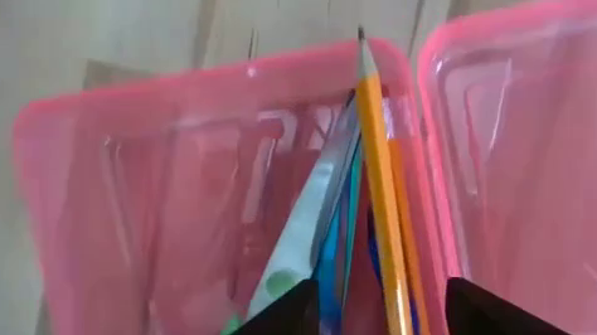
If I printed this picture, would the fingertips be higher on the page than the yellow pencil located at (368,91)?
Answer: no
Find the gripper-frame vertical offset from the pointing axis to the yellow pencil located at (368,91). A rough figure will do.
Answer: up by 2 inches
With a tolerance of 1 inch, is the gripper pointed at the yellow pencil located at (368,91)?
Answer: no
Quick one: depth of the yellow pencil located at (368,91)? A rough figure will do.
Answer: 4 inches
